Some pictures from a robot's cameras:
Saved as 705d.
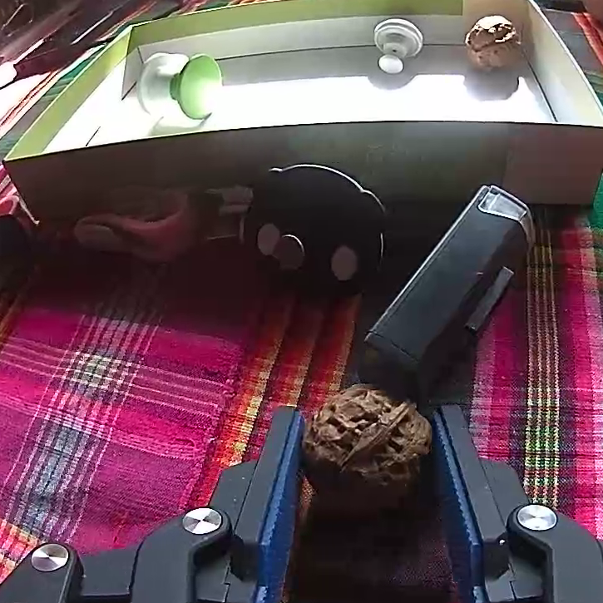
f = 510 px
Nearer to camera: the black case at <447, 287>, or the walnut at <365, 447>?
the walnut
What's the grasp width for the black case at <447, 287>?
0.9 inches
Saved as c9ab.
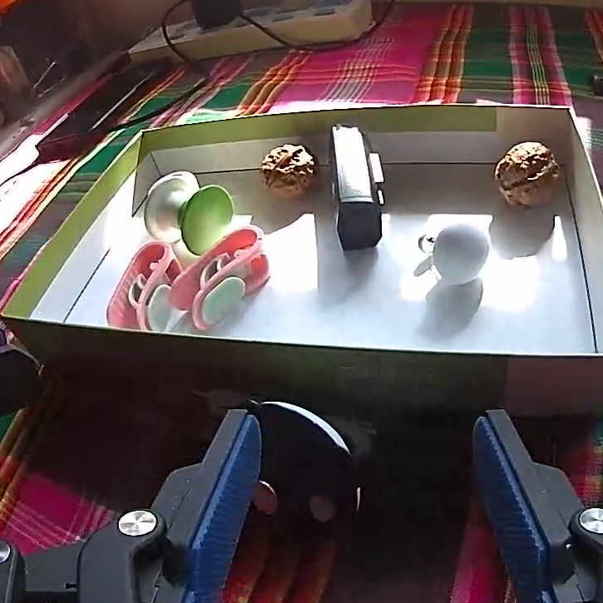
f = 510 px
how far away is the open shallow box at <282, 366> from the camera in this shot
6.2 inches
